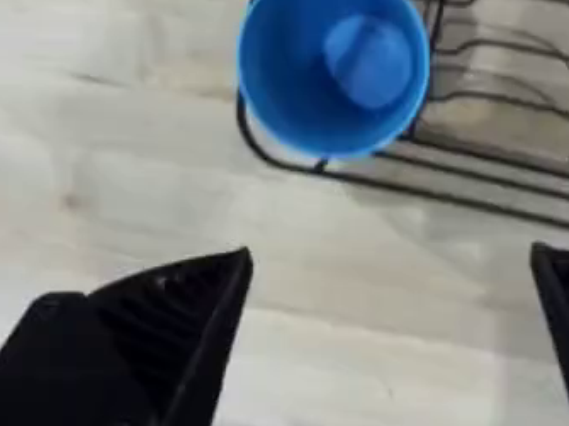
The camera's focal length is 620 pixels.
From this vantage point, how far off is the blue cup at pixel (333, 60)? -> Looks like 372 millimeters.
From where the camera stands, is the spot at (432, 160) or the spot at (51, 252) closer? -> The spot at (432, 160) is closer to the camera.
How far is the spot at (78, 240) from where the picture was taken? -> I'd estimate 448 millimeters.
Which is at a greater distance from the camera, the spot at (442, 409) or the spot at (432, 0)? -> The spot at (442, 409), I'd say.
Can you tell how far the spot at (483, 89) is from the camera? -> Somewhere near 361 millimeters.
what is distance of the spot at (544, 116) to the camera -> 357 millimeters from the camera.
